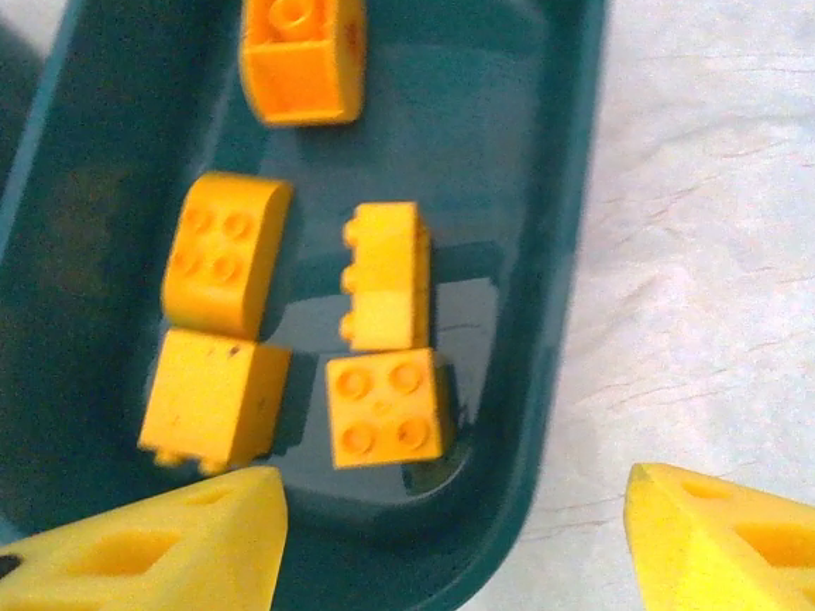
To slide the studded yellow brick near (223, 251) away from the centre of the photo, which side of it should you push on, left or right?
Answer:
right
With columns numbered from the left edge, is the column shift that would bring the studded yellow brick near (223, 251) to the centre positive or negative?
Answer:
positive
